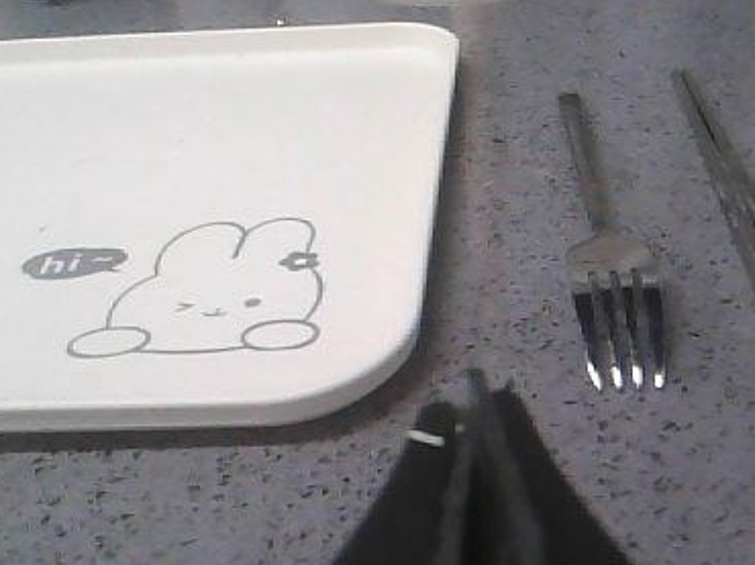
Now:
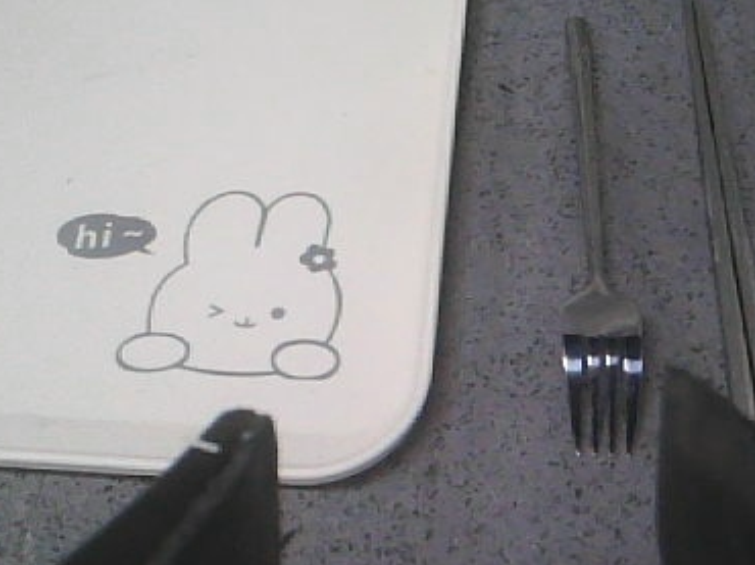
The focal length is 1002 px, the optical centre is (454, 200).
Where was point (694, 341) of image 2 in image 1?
[724, 294]
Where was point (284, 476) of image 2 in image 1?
[241, 424]
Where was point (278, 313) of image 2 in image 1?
[252, 302]
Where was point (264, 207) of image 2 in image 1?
[244, 230]
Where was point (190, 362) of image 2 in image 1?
[150, 346]
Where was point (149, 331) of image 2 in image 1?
[109, 326]
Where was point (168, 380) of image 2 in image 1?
[122, 362]
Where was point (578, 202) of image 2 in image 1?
[581, 207]
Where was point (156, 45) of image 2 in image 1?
[149, 138]
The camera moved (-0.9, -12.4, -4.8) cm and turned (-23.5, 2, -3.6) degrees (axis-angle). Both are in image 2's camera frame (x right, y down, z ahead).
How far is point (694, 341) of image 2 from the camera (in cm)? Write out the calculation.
Same point in image 1: (724, 294)
Lens distortion: small
With the camera's turn undone = (724, 294) rotated by (23.5, -2, 3.6) degrees = (704, -110)
Parallax in y = -110 − 341 = -451 px
Pixels from centre = -110 − 200 = -310 px
Depth = (focal length × move down − pixels from centre × move ahead) / parallax = (1002 × (-12.4) − (-310) × (-4.8)) / (-451) = (-12424.8 − 1488) / (-451) = -13912.8 / (-451) = 30.8 cm
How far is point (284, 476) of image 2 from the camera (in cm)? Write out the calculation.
Same point in image 1: (241, 424)
Lens distortion: small
With the camera's turn undone = (241, 424) rotated by (23.5, -2, 3.6) degrees = (204, -8)
Parallax in y = -8 − 476 = -484 px
Pixels from centre = -8 − 200 = -208 px
Depth = (focal length × move down − pixels from centre × move ahead) / parallax = (1002 × (-12.4) − (-208) × (-4.8)) / (-484) = (-12424.8 − 998.4) / (-484) = -13423.2 / (-484) = 27.7 cm
